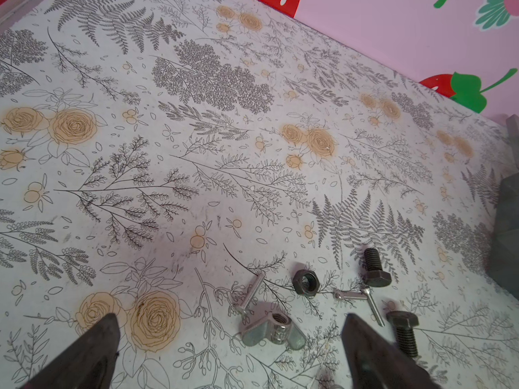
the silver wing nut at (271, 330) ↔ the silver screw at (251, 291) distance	3 centimetres
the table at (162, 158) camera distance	23 centimetres
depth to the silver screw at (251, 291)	20 centimetres
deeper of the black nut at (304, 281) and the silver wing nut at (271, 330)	the black nut
